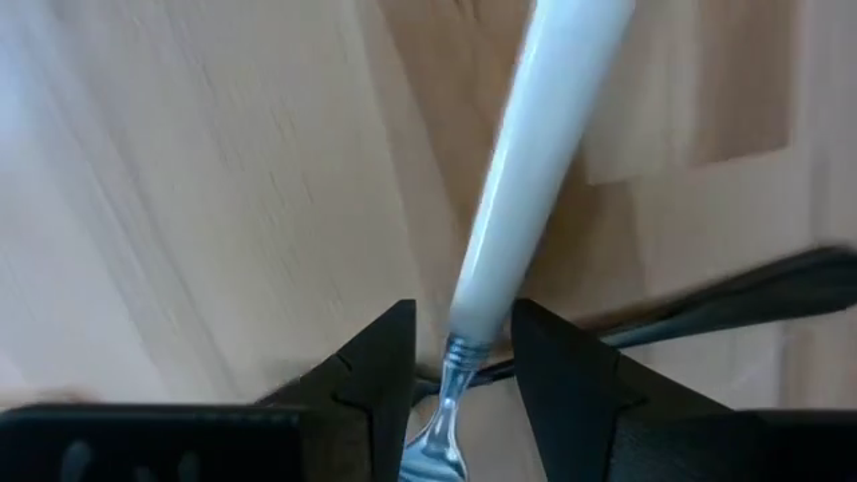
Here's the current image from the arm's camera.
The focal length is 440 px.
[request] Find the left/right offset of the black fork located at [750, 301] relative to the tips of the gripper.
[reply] I'd say 6.7 cm to the right.
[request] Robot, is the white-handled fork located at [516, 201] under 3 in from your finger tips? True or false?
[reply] True.
